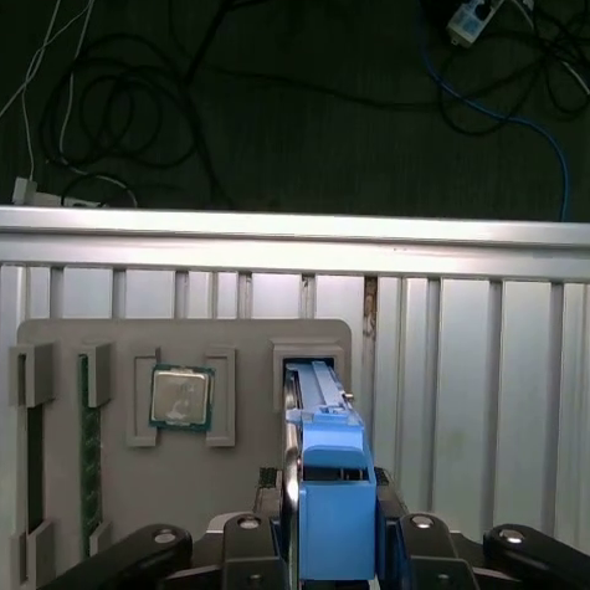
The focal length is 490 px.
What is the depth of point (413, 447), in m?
0.31
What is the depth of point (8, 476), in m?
0.31
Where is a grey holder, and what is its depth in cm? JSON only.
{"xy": [232, 491], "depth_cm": 30.3}
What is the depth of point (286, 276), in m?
0.31
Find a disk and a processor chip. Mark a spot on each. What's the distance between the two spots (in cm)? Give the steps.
Disk: pixel (319, 404), depth ≈ 17.5 cm
Processor chip: pixel (180, 396), depth ≈ 29.1 cm
Gap across the image ≈ 7.9 cm
Depth gap = 29.1 − 17.5 = 11.6 cm
Distance = √(gap across the image² + depth gap²) = √(7.9² + 11.6²) = 14.0 cm
